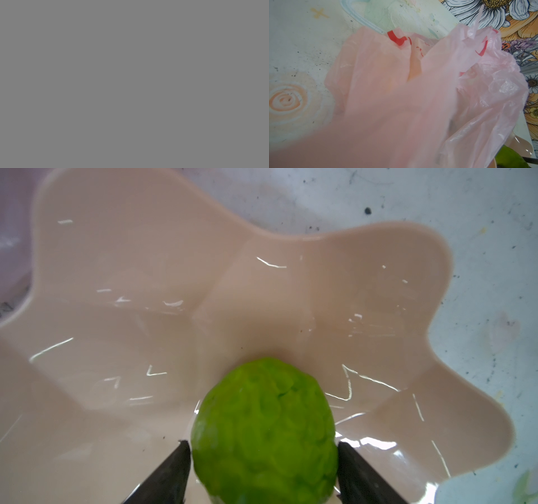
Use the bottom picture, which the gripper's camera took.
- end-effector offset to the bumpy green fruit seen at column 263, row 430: right 0.1cm, then up 2.8cm, then back 1.1cm
